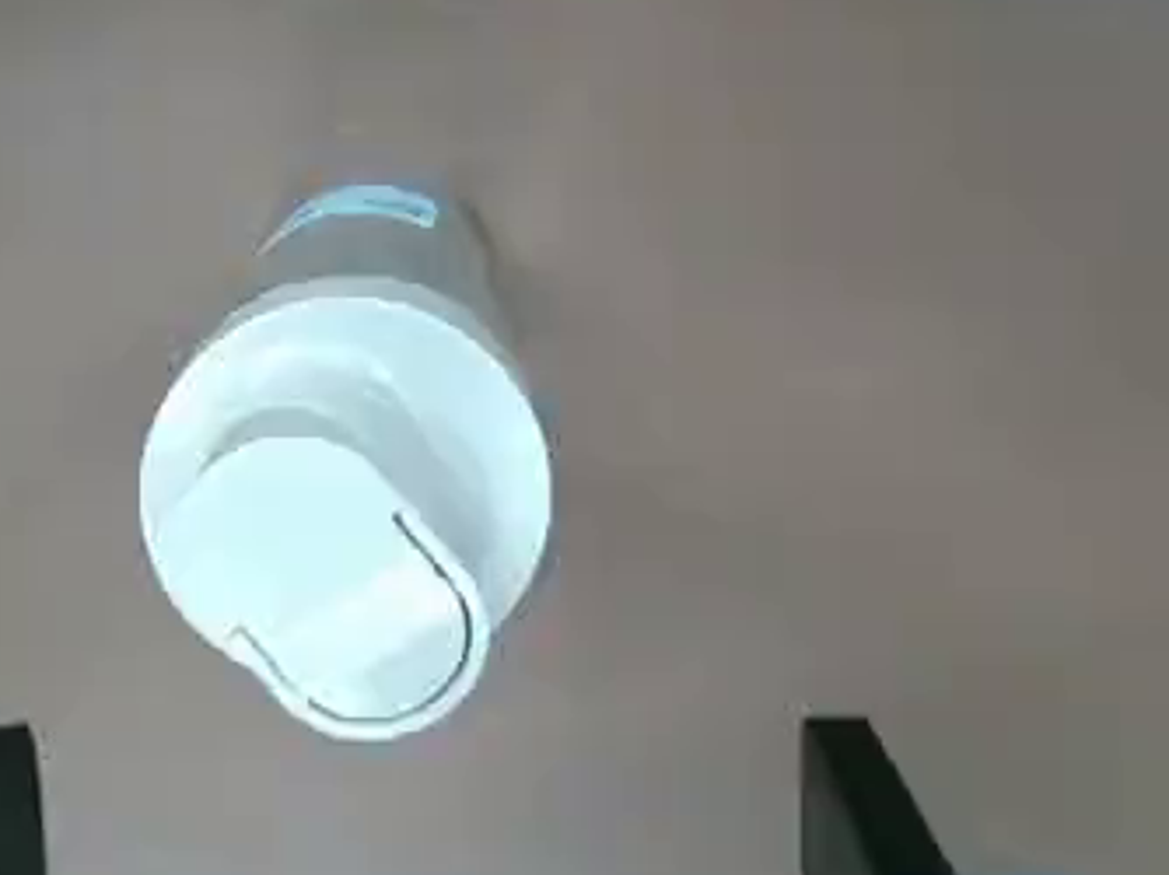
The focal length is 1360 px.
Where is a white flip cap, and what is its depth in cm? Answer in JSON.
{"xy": [351, 523], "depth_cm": 16.5}
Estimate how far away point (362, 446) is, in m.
0.17
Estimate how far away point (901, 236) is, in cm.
42.7
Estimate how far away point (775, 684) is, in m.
0.45
